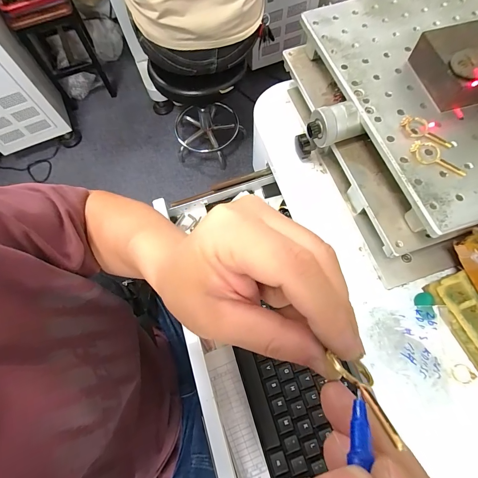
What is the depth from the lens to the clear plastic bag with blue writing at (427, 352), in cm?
27.4
